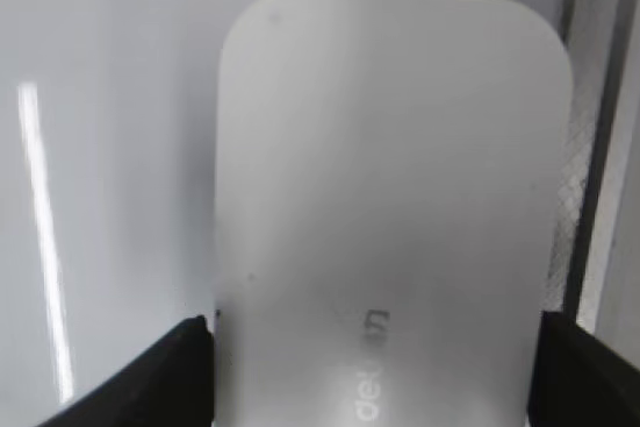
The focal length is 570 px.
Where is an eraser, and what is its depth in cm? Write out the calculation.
Pixel: (383, 207)
Edge pixels: (217, 256), (548, 265)
Span in the image = sqrt((548 - 217)**2 + (265 - 256)**2) = 331 px
Physical span ~ 6.3 cm
Depth = focal length * physical span / span in the image = 570 * 6.3 / 331 = 10.8 cm
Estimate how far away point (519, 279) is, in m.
0.11
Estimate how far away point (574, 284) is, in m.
0.14
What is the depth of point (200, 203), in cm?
14.2
